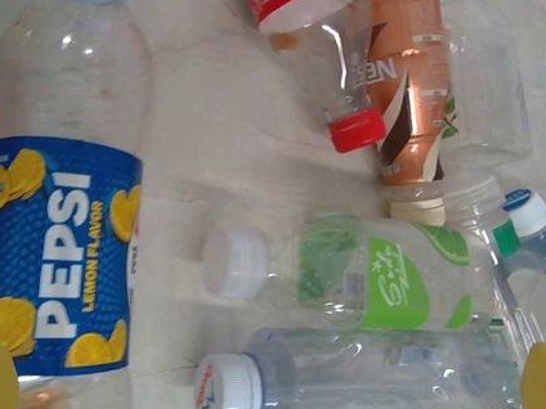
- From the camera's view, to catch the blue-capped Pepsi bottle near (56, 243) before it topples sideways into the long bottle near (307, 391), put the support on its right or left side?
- right
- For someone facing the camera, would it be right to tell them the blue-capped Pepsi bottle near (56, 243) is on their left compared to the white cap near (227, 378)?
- no
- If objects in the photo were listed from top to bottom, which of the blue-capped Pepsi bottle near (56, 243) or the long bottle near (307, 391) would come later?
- the long bottle
